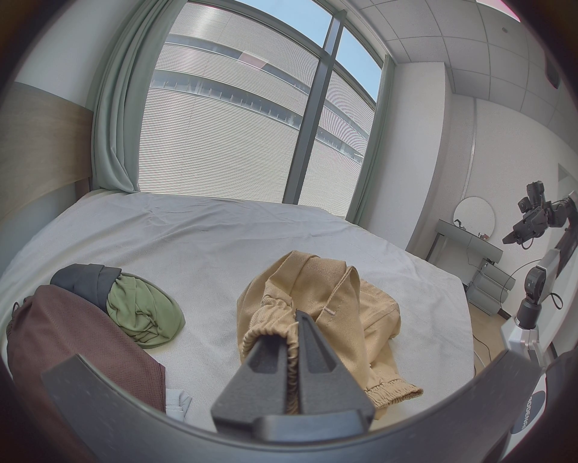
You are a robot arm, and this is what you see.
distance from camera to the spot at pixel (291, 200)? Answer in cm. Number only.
151.3
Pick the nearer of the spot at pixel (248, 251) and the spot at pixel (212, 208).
spot at pixel (248, 251)
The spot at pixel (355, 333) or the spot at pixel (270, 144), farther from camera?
spot at pixel (270, 144)
